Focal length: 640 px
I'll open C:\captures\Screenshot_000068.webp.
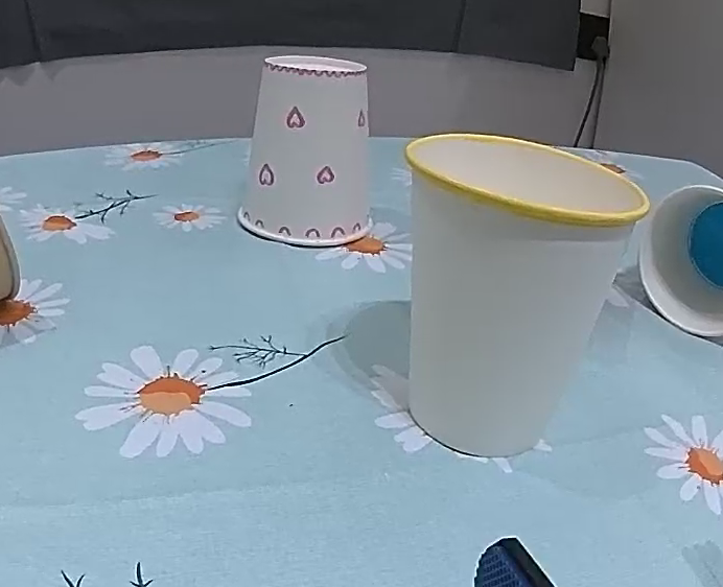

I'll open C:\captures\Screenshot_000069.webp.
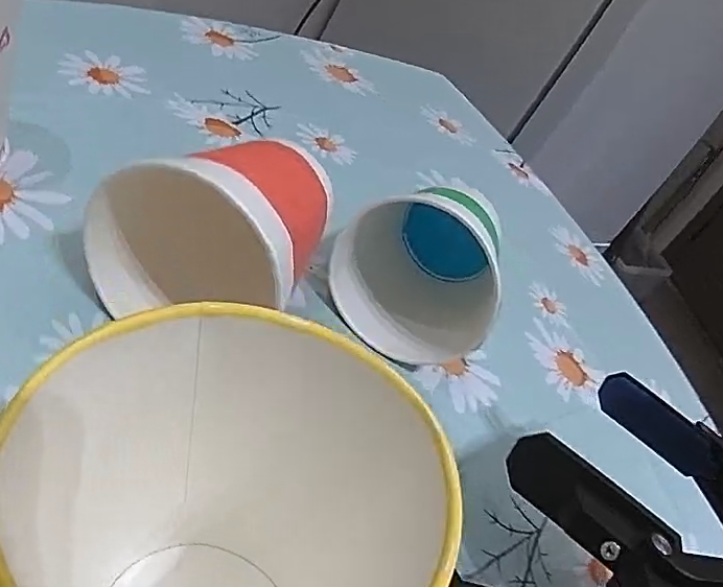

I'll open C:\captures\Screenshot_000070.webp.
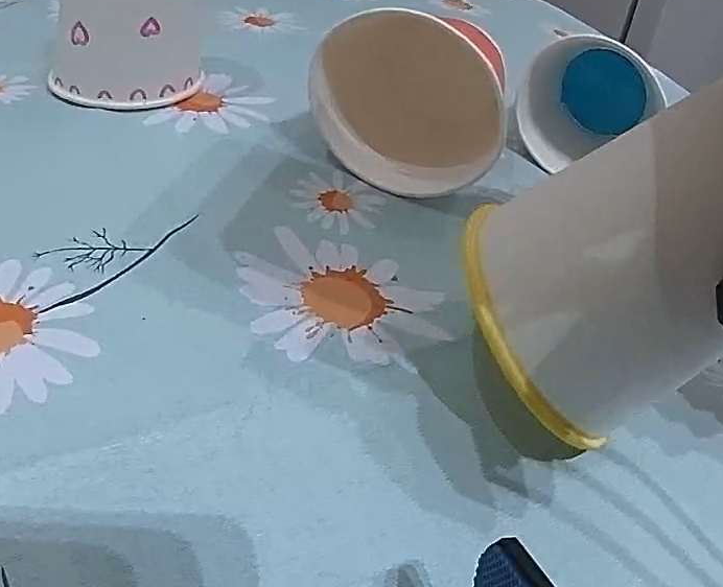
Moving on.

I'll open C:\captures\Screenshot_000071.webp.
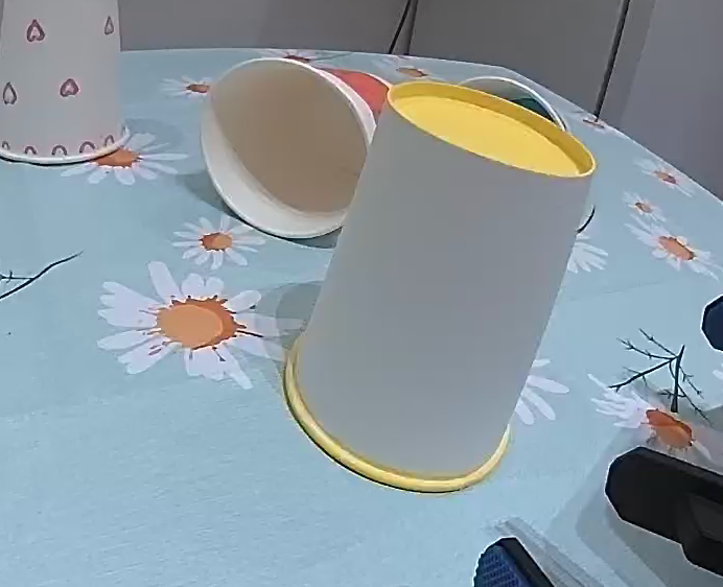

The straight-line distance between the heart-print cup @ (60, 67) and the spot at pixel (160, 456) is 19.8 cm.
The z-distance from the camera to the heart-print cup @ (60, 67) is 25.9 cm.
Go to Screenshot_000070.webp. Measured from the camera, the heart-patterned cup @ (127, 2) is 23.3 cm away.
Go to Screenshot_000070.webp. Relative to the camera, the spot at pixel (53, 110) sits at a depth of 25.2 cm.
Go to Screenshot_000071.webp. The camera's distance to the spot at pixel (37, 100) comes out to 26.3 cm.
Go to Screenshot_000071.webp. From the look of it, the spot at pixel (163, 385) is 17.8 cm from the camera.
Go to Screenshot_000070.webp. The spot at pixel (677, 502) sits 17.3 cm from the camera.
